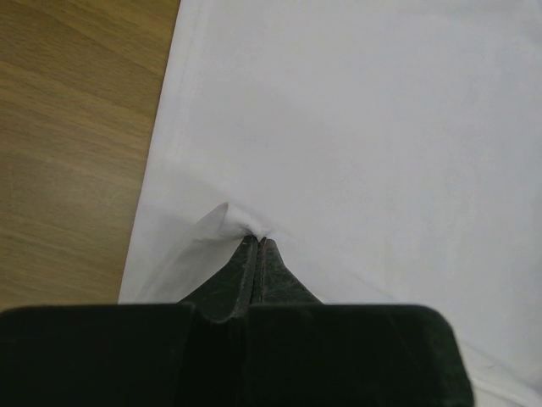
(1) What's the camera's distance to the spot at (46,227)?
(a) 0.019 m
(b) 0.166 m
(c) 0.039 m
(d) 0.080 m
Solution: b
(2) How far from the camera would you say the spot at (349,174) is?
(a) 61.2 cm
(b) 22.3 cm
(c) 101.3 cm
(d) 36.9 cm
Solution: b
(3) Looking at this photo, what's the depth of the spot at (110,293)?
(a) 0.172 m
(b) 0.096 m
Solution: a
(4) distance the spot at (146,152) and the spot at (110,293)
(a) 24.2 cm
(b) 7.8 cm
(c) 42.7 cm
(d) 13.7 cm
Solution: b
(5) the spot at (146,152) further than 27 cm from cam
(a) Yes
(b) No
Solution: b
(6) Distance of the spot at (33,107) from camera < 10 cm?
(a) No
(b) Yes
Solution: a
